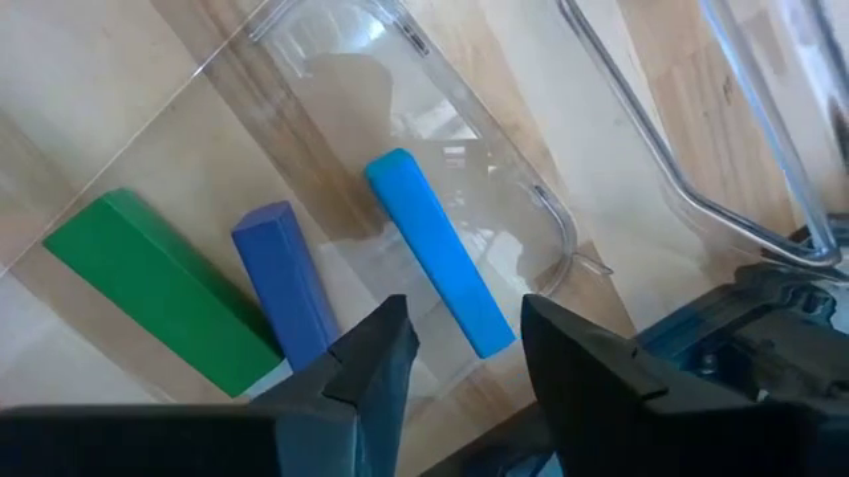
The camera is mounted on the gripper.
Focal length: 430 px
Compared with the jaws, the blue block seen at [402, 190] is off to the left.
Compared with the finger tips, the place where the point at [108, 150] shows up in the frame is higher.
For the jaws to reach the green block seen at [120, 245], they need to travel 10 cm left, 1 cm up and 2 cm forward.
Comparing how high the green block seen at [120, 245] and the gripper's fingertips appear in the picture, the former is higher.
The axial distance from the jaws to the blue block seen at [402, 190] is 3 cm.
